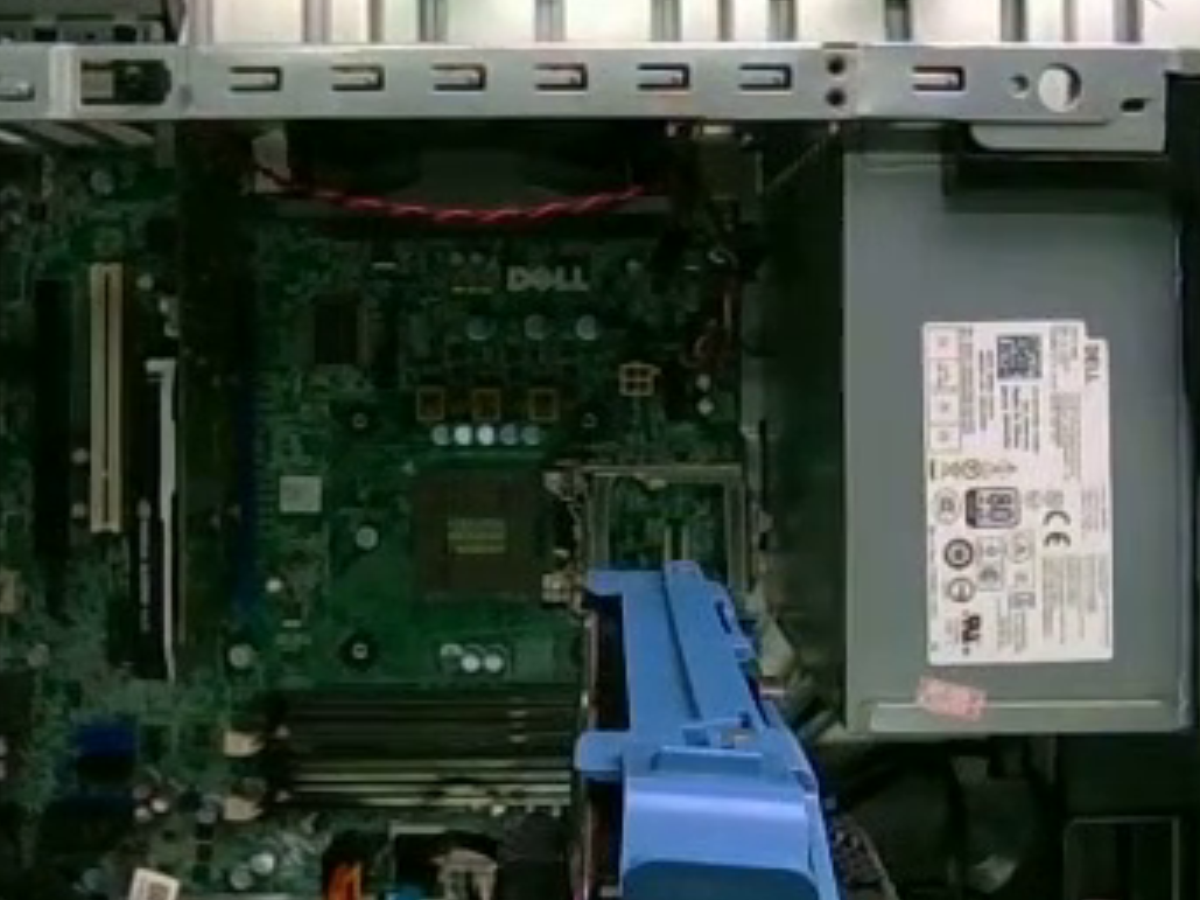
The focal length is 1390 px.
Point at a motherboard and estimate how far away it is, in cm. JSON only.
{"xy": [334, 450], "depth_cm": 45.2}
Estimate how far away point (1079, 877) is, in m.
0.318
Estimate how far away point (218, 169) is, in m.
0.418
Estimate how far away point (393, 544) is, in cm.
45.2
